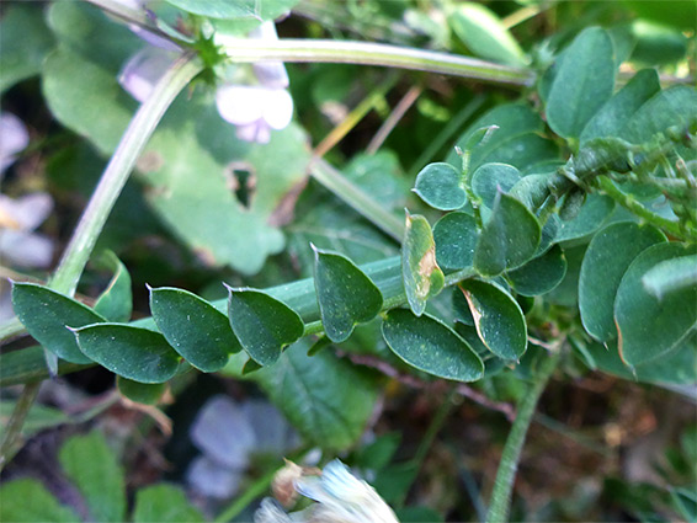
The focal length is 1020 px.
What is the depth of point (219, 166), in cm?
17.3
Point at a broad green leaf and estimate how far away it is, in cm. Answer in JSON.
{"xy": [320, 395], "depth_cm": 17.0}
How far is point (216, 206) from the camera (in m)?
0.171
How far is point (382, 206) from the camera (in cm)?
17.7
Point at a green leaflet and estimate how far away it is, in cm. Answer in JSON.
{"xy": [610, 272], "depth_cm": 12.3}
